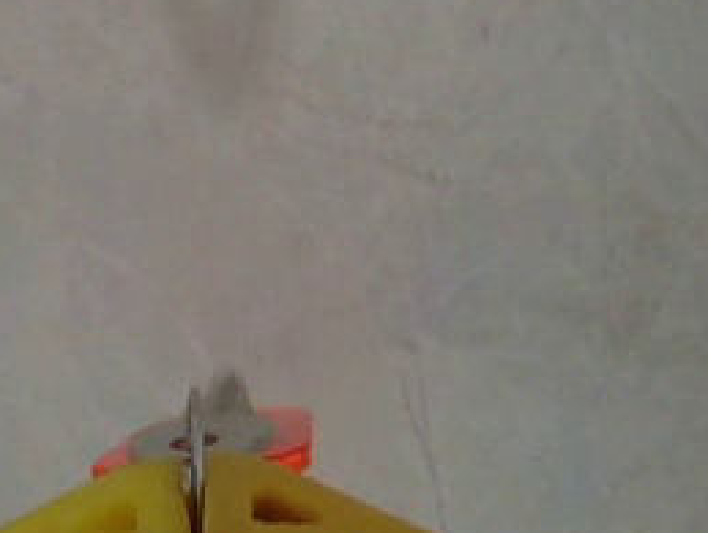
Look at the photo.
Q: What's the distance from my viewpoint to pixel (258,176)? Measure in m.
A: Approx. 0.156 m
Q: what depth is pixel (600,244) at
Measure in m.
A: Approx. 0.156 m
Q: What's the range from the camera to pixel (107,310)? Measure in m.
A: Approx. 0.158 m
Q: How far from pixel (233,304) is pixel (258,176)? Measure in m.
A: Approx. 0.019 m
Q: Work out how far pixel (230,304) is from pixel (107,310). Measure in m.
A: Approx. 0.018 m
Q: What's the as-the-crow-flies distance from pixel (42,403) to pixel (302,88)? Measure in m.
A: Approx. 0.061 m
